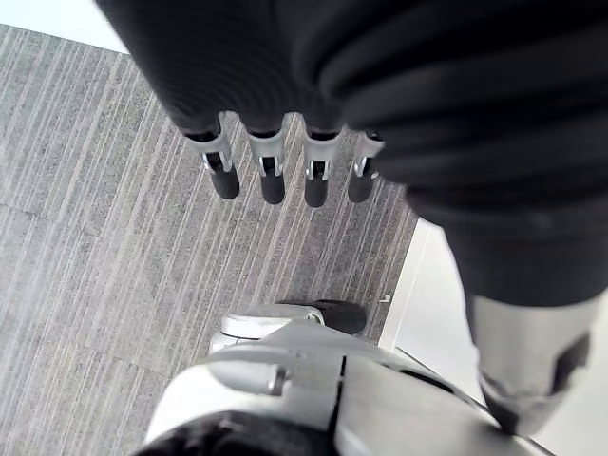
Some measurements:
Pick the nearer of the spot at (x=27, y=275) and the spot at (x=440, y=193).
Answer:
the spot at (x=440, y=193)
how far away is the floor at (x=96, y=237) from the camera in this shot
Answer:
60.4 cm
What distance separates the spot at (x=7, y=100) from the camera?
Answer:
62.6 cm
I want to know how far the spot at (x=166, y=253) is from the floor at (x=96, y=237).
Answer:
15.4 cm
